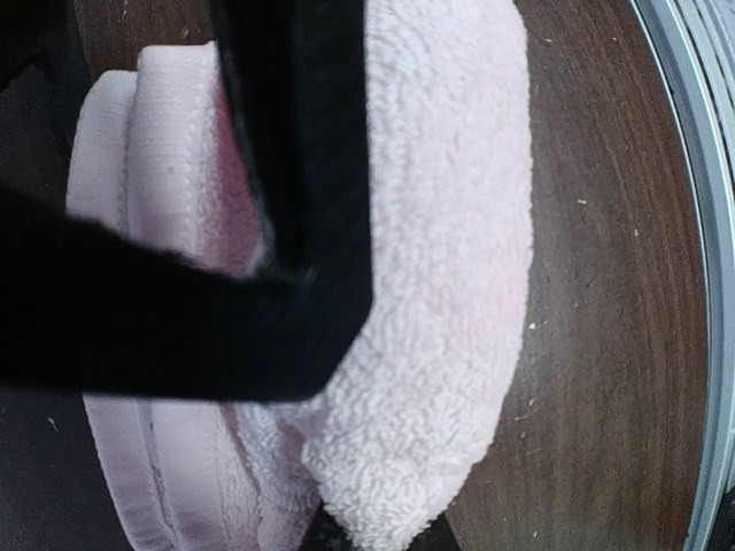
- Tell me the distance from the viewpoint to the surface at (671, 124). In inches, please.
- About 5.5 inches.
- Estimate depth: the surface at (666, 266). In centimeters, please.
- About 14.3 centimeters.
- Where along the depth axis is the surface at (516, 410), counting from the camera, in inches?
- About 5.1 inches.
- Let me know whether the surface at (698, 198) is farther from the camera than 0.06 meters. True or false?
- True.
